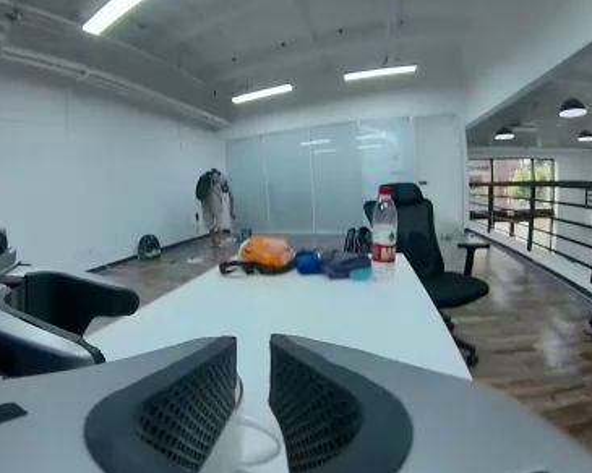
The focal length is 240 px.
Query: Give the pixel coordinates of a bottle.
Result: (x=386, y=232)
